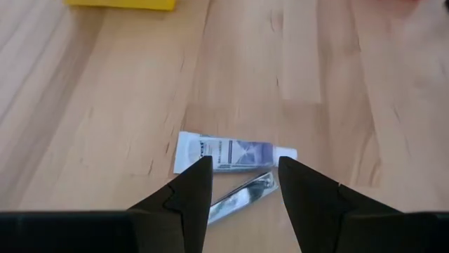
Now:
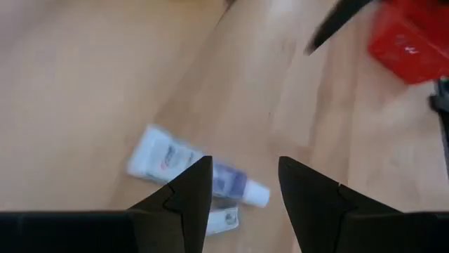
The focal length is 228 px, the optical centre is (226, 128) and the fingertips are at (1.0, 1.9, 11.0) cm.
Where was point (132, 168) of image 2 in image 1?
[177, 168]
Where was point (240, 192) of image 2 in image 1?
[270, 160]
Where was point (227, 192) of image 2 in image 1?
[258, 162]
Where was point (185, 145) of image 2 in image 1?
[213, 135]
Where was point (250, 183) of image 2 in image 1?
[276, 150]
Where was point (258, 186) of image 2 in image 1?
[285, 150]
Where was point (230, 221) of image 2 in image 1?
[269, 186]
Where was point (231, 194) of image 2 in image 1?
[263, 163]
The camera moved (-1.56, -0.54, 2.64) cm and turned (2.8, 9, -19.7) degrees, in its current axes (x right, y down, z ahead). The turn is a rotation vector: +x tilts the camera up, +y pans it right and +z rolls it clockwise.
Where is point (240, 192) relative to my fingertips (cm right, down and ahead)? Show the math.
In image 1: (270, 160)
Lens distortion: small
Without the rotation = (270, 160) rotated by (-2.8, -9, 19.7) degrees = (219, 178)
Disparity in x = 219 - 240 = -21 px
Pixels from centre = 219 - 226 = -7 px
Depth = (focal length * move right - pixels from centre * move ahead) / disparity = (228 * (-1.56) - (-7) * 2.64) / (-21) = (-355.68 - (-18.48)) / (-21) = -337.2 / (-21) = 16.1 cm
Right of the camera = (x - centre x) * depth / focal length = (240 - 226) * 16.1 / 228 = 1.0 cm
Down from the camera = (y - centre y) * depth / focal length = (192 - 128) * 16.1 / 228 = 4.5 cm
From the fingertips = (right, down, depth) - fingertips = (1.0, 4.5, 16.1) - (1.0, 1.9, 11.0) = (0.0, 2.6, 5.1) cm
Is that point where the fingertips would close? no
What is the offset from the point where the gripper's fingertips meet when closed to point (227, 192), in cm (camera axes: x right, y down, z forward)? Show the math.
In image 1: (258, 162)
Lens distortion: small
Without the rotation = (258, 162) rotated by (-2.8, -9, 19.7) degrees = (208, 176)
Disparity in x = 208 - 227 = -19 px
Pixels from centre = 208 - 226 = -18 px
Depth = (focal length * move right - pixels from centre * move ahead) / disparity = (228 * (-1.56) - (-18) * 2.64) / (-19) = (-355.68 - (-47.52)) / (-19) = -308.16 / (-19) = 16.2 cm
Right of the camera = (x - centre x) * depth / focal length = (227 - 226) * 16.2 / 228 = 0.1 cm
Down from the camera = (y - centre y) * depth / focal length = (192 - 128) * 16.2 / 228 = 4.5 cm
From the fingertips = (right, down, depth) - fingertips = (0.1, 4.5, 16.2) - (1.0, 1.9, 11.0) = (-0.9, 2.6, 5.2) cm
Is that point where the fingertips would close? no
